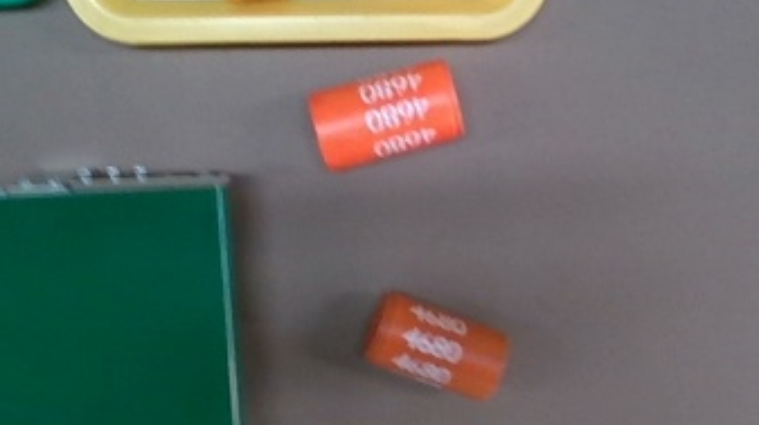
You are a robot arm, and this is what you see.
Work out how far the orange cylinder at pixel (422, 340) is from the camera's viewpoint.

About 52 cm.

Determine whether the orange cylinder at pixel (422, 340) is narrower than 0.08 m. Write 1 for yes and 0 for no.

1

